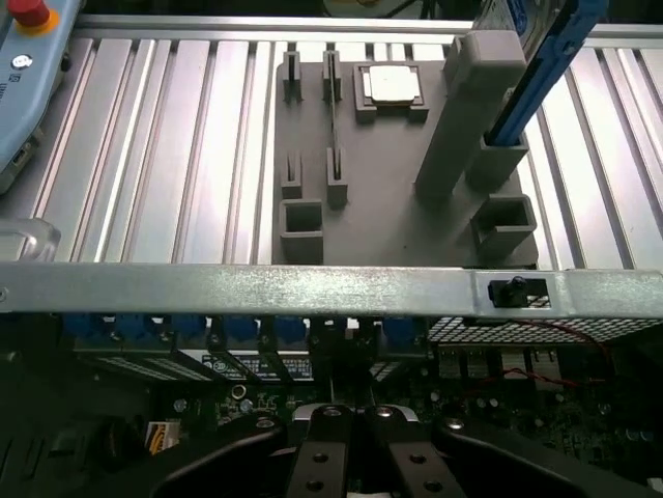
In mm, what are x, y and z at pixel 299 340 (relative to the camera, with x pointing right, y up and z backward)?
(-12, -35, -163)

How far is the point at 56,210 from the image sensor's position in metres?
0.335

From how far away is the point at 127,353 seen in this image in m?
0.166

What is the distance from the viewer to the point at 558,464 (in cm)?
8.3

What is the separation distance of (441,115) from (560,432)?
21.4 centimetres

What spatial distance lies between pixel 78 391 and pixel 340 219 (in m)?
0.212

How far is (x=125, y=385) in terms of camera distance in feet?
0.724

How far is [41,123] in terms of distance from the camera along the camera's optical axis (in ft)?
1.203

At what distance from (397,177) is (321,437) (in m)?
0.279

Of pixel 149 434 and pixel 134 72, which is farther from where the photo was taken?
pixel 134 72

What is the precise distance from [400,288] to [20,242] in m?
0.159

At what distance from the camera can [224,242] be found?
326 mm

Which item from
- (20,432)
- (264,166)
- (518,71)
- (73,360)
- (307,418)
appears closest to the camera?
(307,418)

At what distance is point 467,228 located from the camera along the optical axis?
328 mm

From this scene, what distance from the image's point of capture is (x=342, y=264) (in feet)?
1.033

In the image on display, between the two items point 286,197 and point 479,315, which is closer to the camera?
point 479,315

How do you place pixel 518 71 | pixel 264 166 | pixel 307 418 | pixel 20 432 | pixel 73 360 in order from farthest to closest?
pixel 264 166 > pixel 518 71 > pixel 73 360 > pixel 20 432 > pixel 307 418

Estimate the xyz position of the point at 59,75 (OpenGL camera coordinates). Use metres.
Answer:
(-0.258, 0.170, -0.383)

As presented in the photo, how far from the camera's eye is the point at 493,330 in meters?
0.210

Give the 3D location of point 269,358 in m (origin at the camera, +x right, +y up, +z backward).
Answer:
(-0.027, -0.047, -0.181)

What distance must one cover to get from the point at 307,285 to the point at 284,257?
0.179m

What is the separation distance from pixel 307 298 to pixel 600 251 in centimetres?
30.0

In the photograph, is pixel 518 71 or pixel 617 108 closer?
pixel 518 71
